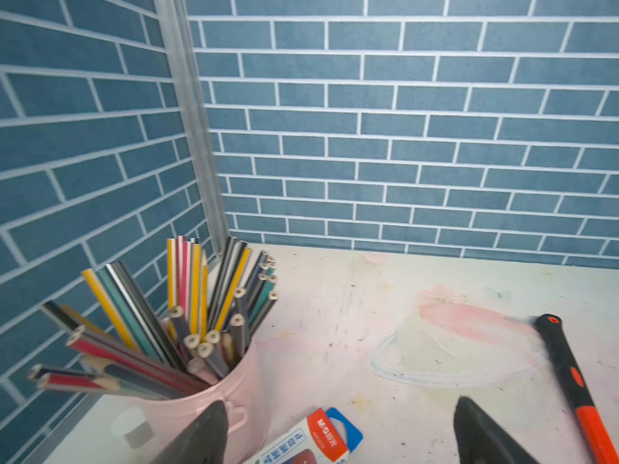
Query: Do I correct left or right to get aligned with the orange handle?
Result: Right
Query: if the hand moves 50 millimetres straight ahead, does it still fall short of the orange handle
Result: Yes
